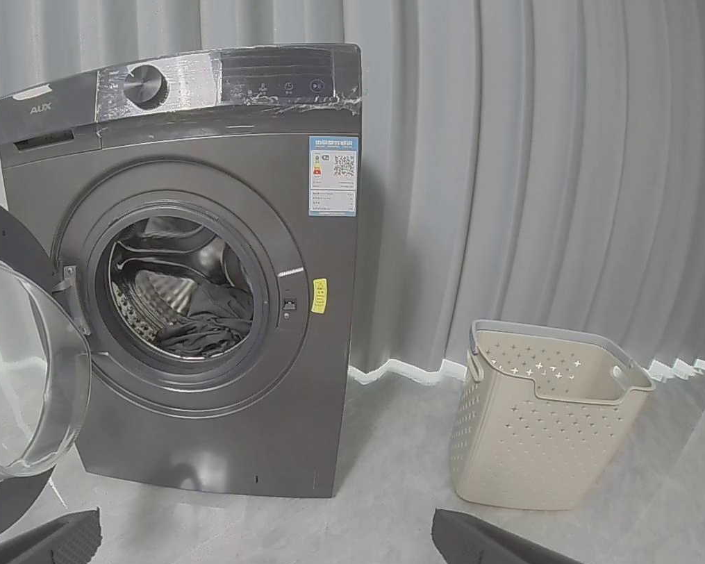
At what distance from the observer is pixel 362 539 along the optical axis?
0.62 metres

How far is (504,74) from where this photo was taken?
3.305 ft

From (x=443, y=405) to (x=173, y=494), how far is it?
2.706 feet

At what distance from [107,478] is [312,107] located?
88.5 centimetres

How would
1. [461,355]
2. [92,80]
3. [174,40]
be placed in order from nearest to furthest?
[92,80] < [174,40] < [461,355]

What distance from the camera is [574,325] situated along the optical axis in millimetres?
1256

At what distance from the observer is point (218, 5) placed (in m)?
0.83

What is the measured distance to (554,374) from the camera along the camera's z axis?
0.87 meters

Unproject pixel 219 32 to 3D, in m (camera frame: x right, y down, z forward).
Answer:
(-0.326, -0.709, 0.864)

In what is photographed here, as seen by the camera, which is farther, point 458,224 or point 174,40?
point 458,224

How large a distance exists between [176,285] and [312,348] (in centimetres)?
43.4

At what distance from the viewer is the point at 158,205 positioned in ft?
1.59

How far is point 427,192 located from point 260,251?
725mm

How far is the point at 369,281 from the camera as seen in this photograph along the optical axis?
43.79 inches

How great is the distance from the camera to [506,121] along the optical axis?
1.05 meters

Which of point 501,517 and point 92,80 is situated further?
point 501,517

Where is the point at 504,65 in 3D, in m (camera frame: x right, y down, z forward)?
(0.471, -0.636, 0.998)

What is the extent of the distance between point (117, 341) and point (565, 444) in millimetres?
901

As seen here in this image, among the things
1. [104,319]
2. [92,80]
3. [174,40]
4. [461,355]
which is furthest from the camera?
[461,355]

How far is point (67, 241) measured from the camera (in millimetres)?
475

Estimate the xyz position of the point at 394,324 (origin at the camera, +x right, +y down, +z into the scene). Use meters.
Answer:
(0.142, 0.139, 1.216)

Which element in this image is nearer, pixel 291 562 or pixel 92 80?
pixel 92 80

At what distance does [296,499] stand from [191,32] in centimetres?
125.1
